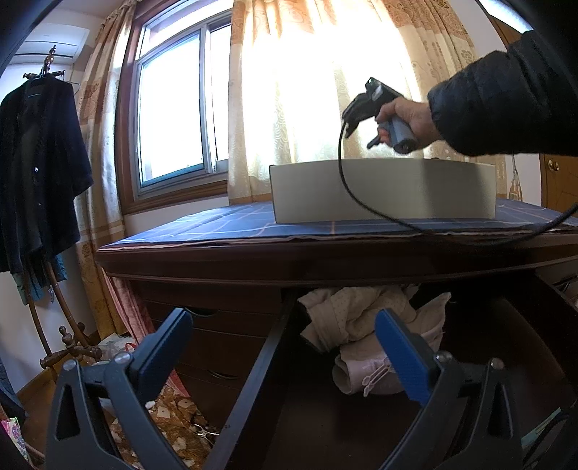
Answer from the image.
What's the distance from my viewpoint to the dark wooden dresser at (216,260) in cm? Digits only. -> 25.2
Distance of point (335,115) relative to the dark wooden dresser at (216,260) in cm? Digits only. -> 66.7
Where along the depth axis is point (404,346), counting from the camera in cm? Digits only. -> 7.6
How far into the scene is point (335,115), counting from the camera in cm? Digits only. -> 64.9
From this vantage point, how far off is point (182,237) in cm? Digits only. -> 29.4
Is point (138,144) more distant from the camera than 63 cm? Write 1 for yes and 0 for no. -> 1
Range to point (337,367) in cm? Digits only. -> 20.6
